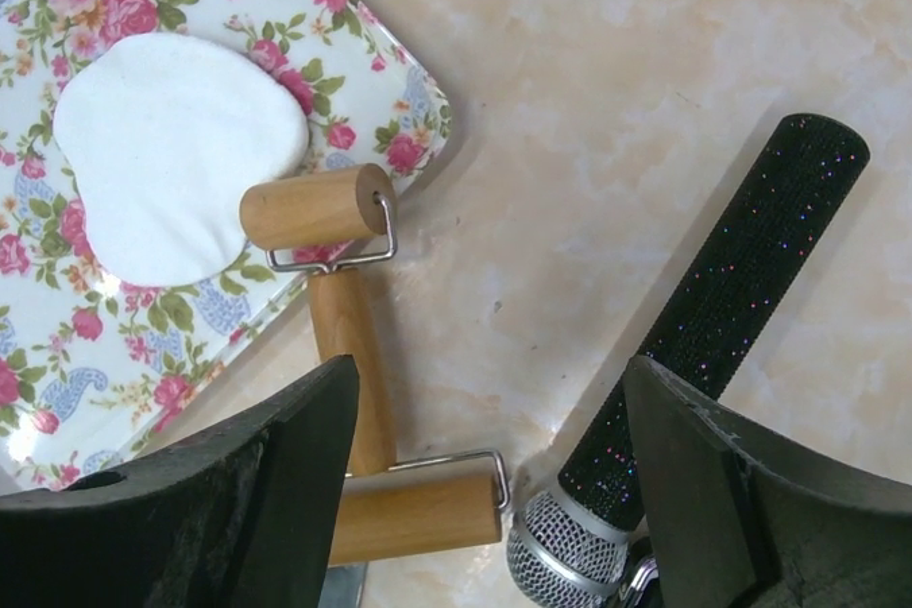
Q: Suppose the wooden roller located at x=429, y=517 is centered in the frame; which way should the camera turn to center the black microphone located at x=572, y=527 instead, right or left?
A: right
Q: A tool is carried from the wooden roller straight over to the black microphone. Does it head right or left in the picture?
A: right
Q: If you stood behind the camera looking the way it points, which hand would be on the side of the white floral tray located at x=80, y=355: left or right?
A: left
